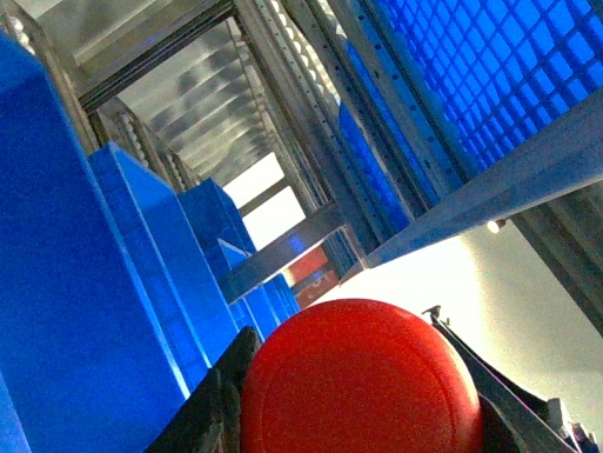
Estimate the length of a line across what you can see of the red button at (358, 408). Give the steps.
Physical span ≈ 3.7 cm
Edge pixels: (241, 408), (480, 408)
Span in the image = 480 - 241 = 239 px
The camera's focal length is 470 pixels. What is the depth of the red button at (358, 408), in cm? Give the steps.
Distance from the camera = focal length * physical span / span in the image = 470 * 3.7 / 239 = 7.3 cm
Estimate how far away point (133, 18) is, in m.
1.052
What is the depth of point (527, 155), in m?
0.208
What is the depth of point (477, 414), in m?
0.072
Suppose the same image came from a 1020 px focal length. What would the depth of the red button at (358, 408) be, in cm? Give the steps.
Distance from the camera = focal length * physical span / span in the image = 1020 * 3.7 / 239 = 15.8 cm
